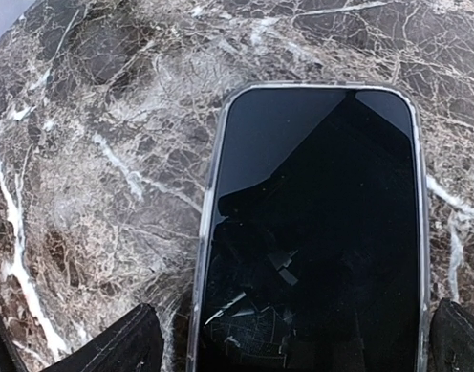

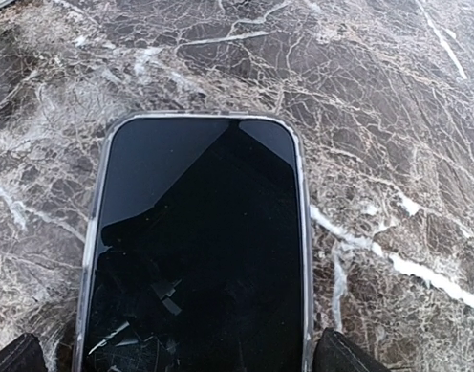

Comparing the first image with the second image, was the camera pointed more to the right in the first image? no
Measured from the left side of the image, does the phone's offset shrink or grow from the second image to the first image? grow
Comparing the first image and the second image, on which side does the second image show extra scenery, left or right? right
